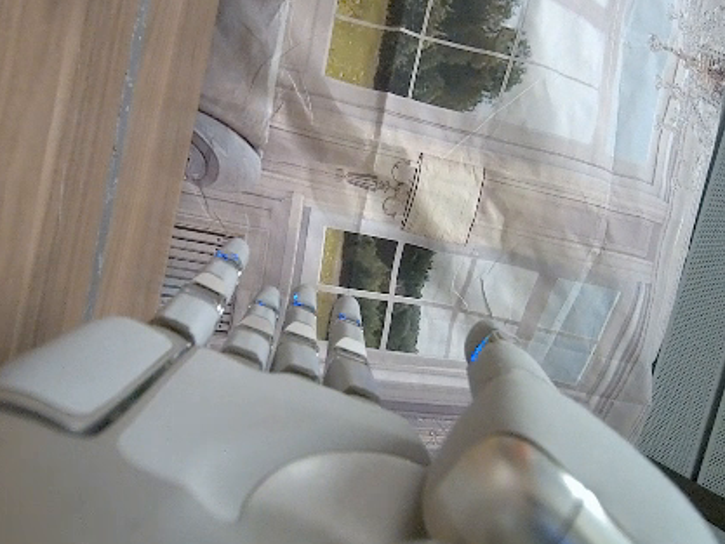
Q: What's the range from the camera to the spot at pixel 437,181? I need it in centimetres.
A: 58.5cm.
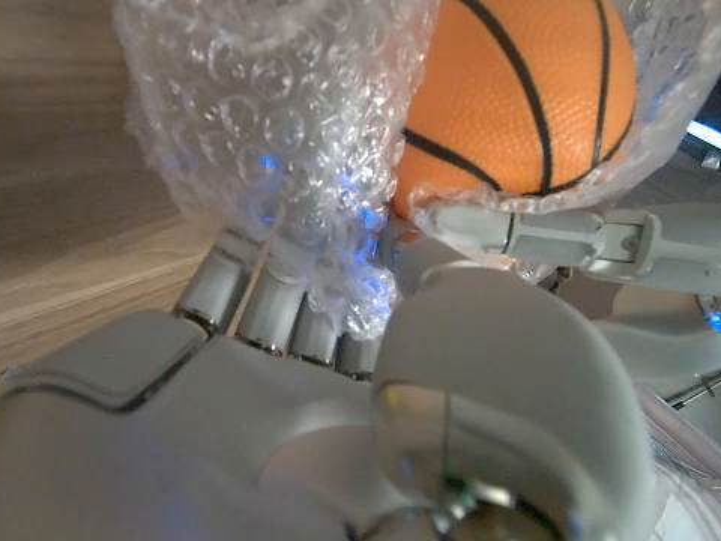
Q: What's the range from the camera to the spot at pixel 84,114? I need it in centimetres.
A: 13.1cm.
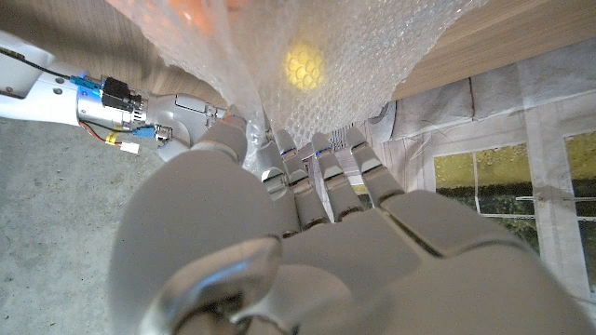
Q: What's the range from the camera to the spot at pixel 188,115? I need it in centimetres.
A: 33.8cm.
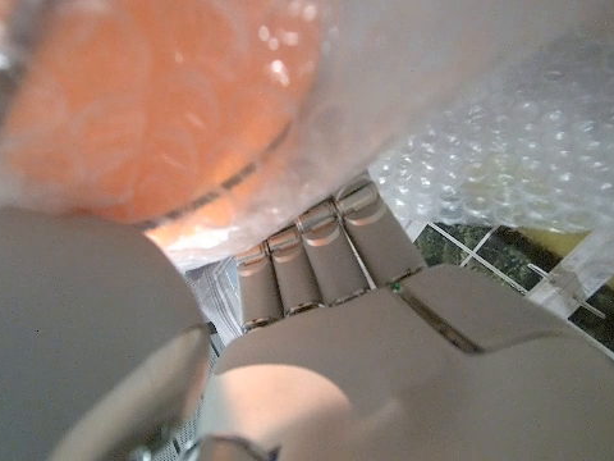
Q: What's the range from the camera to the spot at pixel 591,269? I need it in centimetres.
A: 38.1cm.
